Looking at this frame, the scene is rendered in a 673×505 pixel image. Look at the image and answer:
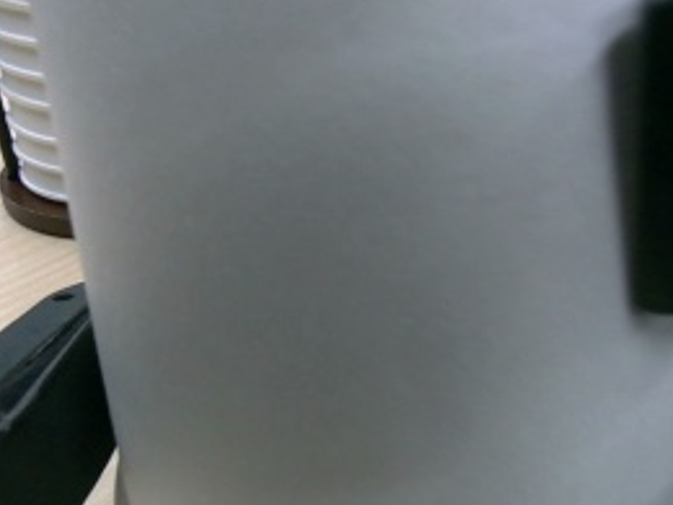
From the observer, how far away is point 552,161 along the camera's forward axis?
4.8cm

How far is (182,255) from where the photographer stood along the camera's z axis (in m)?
0.053

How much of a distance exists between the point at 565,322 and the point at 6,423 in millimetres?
60

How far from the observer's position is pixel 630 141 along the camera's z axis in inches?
1.98

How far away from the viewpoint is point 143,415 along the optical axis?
0.066m

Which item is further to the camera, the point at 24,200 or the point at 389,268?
the point at 24,200

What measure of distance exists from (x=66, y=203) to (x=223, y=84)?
0.843 ft

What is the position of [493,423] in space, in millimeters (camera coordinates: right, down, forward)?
(16, 17, 55)

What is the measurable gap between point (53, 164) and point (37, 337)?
8.59 inches

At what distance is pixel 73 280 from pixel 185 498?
0.207 m

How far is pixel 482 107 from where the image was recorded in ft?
0.150

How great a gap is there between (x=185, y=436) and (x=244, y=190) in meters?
0.030

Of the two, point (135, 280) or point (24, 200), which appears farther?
point (24, 200)

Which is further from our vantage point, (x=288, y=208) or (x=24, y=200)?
(x=24, y=200)

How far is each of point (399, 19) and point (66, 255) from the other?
0.837ft

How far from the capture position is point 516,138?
0.047m

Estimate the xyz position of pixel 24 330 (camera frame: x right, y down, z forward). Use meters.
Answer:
(-0.041, 0.010, 0.075)

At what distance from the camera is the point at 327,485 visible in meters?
0.059

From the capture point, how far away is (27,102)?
24.9 centimetres

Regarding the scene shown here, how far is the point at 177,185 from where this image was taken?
0.168 feet

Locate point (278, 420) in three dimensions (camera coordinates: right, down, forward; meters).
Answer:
(-0.006, 0.017, 0.057)
